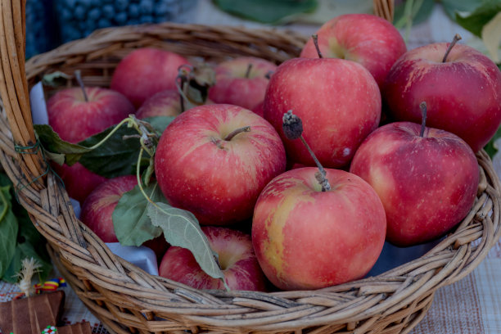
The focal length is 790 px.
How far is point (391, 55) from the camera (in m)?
0.527
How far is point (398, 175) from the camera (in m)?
0.448
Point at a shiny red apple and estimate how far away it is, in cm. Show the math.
Position in the image: (217, 161)
Endpoints: (158, 182), (279, 138)
Span in the image = √((279 − 158)² + (182 − 138)²) = 129 px
True span ≈ 7.5 cm
Distance from the camera = focal length × true span ÷ span in the image = 790 × 7.5 ÷ 129 = 45.9 cm
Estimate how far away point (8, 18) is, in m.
0.428
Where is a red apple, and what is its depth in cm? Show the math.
Position in the image: (318, 229)
Endpoints: (252, 241), (385, 218)
Span in the image = √((385 − 252)² + (241 − 218)²) = 135 px
True span ≈ 7.2 cm
Distance from the camera = focal length × true span ÷ span in the image = 790 × 7.2 ÷ 135 = 42.1 cm
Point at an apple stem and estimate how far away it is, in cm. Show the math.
Position in the image: (297, 133)
Endpoints: (285, 113), (329, 189)
Span in the image = √((329 − 285)² + (189 − 113)²) = 88 px
True span ≈ 4.5 cm
Distance from the camera = focal length × true span ÷ span in the image = 790 × 4.5 ÷ 88 = 40.4 cm
